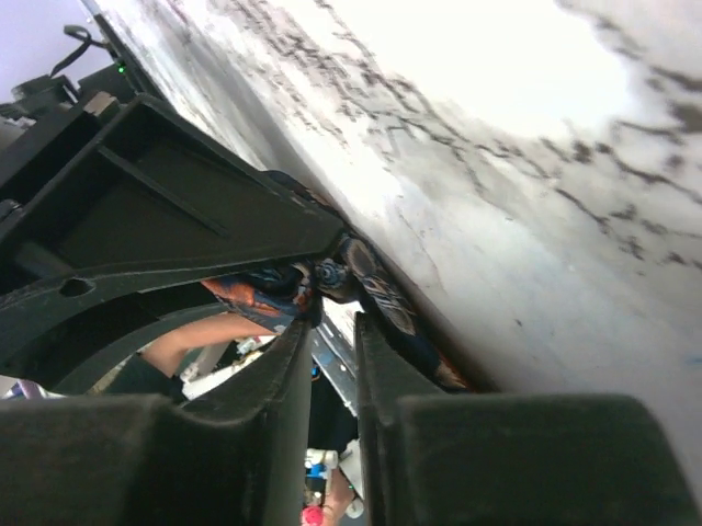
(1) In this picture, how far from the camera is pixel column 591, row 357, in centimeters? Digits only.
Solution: 7.3
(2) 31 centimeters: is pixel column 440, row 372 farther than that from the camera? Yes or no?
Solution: No.
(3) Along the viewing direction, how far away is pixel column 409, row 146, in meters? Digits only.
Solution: 0.083
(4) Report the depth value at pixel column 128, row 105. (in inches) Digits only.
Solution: 5.5
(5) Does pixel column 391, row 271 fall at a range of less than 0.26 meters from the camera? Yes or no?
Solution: Yes.
